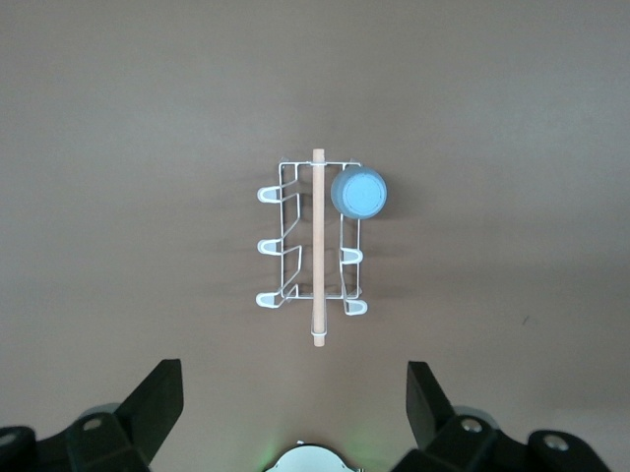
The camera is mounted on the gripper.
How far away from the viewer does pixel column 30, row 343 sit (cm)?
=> 69.6 cm
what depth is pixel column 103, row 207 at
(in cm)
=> 64.6 cm
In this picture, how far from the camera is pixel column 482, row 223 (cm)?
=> 63.5 cm
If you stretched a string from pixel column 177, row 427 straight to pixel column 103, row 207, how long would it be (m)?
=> 0.430 m
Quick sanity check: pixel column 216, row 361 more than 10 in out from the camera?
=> yes
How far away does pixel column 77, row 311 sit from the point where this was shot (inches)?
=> 26.9 in
